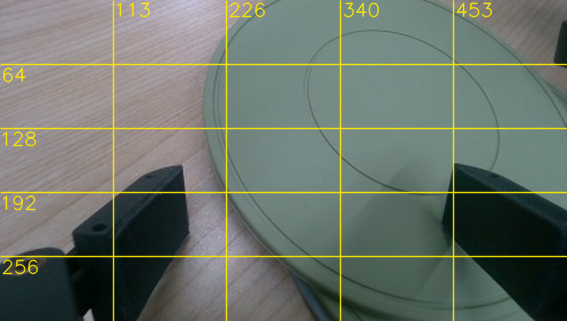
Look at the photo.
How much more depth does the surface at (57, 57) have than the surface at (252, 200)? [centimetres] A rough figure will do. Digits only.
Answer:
3
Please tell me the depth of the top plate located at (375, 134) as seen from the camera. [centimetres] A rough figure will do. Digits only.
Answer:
11
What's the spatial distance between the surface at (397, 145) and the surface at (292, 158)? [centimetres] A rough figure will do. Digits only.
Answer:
4
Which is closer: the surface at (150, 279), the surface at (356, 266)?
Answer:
surface at (150, 279)
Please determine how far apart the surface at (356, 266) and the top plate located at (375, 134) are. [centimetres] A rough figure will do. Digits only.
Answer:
5
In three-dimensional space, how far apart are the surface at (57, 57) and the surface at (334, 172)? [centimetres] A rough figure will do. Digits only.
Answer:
13
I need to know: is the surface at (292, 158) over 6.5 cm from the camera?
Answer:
yes
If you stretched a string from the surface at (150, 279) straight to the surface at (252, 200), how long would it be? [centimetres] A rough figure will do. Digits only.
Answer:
4
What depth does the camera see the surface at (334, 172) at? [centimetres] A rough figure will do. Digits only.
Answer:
10
